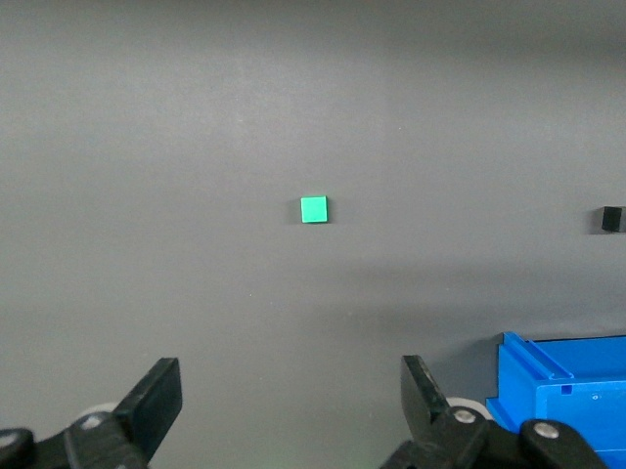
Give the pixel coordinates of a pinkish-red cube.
I can't tell, because I don't see any pinkish-red cube.

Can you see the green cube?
Yes

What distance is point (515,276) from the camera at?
58.3 centimetres

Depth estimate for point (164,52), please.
54.0 centimetres

